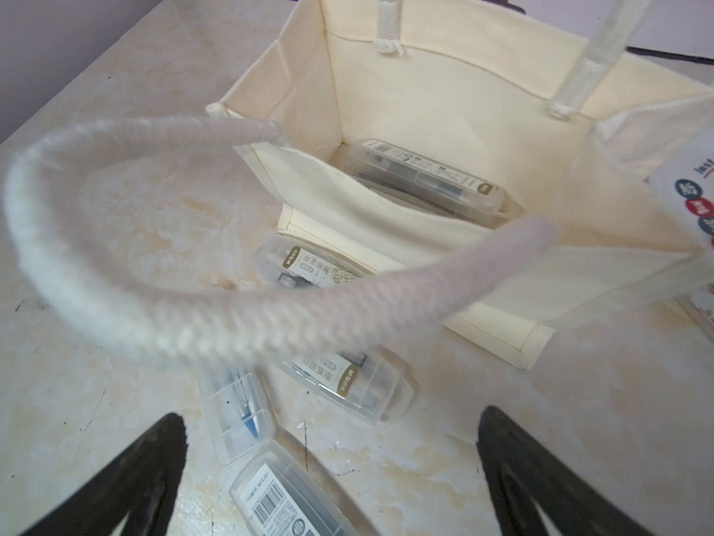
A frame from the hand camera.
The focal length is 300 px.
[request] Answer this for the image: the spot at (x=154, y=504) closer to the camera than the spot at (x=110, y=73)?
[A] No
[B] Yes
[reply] B
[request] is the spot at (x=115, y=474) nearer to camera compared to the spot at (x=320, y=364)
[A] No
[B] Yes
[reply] B
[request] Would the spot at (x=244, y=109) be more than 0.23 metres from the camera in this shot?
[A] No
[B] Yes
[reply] A
